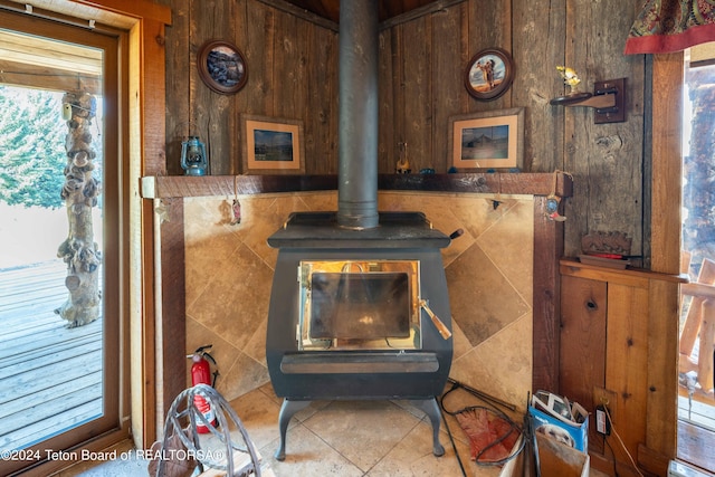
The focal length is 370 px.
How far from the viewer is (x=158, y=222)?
159 cm

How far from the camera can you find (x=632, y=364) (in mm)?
1484

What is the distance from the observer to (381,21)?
2.28m

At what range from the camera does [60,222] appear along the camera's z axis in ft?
5.18

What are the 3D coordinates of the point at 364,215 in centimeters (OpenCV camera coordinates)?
(3, -11, 172)

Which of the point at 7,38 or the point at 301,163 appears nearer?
the point at 7,38

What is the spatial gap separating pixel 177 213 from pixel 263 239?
1.49ft

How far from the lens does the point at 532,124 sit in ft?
5.71

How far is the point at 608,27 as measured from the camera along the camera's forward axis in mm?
1509

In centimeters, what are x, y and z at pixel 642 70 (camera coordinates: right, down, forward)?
(113, -66, 144)

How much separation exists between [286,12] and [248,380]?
204 centimetres

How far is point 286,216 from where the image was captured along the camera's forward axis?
6.71 feet

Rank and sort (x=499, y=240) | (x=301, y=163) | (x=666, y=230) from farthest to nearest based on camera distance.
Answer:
(x=301, y=163)
(x=499, y=240)
(x=666, y=230)

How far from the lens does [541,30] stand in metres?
1.69

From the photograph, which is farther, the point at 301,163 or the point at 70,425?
the point at 301,163

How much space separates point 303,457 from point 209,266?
952mm

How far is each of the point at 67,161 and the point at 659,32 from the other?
94.8 inches

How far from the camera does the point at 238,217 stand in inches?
71.5

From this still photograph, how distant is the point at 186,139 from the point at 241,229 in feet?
1.63

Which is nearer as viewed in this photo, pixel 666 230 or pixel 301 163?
pixel 666 230

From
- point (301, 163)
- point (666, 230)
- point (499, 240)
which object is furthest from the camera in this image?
point (301, 163)

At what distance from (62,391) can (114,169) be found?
107cm

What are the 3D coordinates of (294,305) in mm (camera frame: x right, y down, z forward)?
(-247, 262, 1430)
